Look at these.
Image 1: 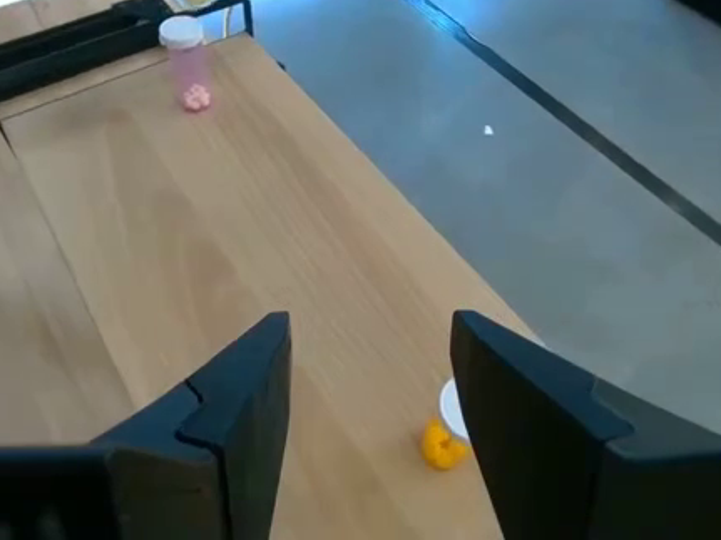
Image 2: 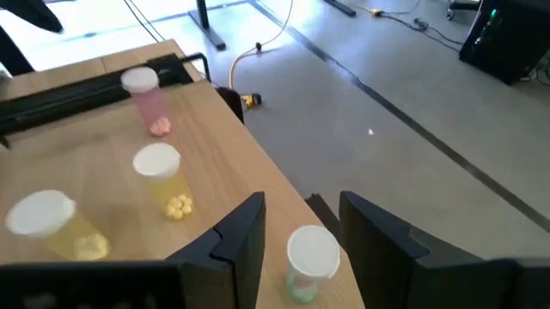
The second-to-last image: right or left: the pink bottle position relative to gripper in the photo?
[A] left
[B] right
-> A
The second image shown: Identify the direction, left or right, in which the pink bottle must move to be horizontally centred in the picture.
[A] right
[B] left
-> A
